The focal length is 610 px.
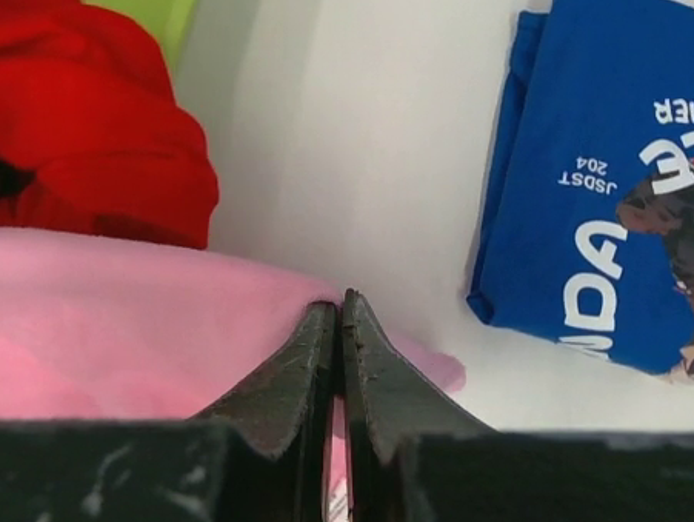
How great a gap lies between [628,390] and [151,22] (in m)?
0.347

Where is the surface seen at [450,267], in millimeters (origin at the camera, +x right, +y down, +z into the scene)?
(58, 3, 342)

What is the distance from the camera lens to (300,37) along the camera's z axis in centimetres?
35.5

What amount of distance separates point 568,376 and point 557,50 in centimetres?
18.4

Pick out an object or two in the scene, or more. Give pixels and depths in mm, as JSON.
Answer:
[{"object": "folded blue t-shirt", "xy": [667, 174], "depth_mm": 325}, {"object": "red shirt", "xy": [34, 100], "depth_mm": 229}]

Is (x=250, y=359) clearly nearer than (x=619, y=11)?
Yes

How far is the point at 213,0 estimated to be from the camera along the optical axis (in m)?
0.354

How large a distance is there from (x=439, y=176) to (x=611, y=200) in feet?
0.310

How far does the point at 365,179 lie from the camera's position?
1.132ft

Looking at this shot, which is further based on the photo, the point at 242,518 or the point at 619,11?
the point at 619,11

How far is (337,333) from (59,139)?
0.551 feet

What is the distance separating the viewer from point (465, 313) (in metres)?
0.338

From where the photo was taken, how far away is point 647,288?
12.08 inches

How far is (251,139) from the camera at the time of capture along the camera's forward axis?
0.344 meters

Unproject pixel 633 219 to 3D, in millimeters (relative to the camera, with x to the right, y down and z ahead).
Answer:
(152, -22, 315)

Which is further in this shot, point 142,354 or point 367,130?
point 367,130

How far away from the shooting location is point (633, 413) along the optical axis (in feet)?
1.108

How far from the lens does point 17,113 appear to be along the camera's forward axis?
232 mm
